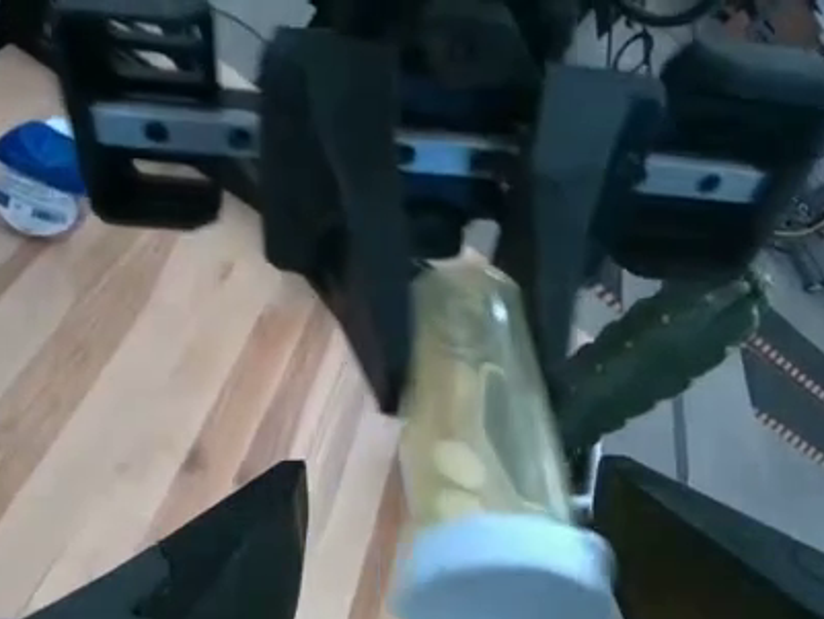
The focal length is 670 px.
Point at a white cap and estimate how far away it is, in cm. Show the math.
Position in the image: (506, 574)
Endpoints: (398, 579), (611, 591)
Size in the image = sqrt((611 - 398)^2 + (591 - 579)^2) = 213 px
Actual size: about 2.6 cm
Distance = focal length * actual size / size in the image = 670 * 2.6 / 213 = 8.2 cm
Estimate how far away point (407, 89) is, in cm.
16.3
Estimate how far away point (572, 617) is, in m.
0.085
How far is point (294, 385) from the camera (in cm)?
62.2
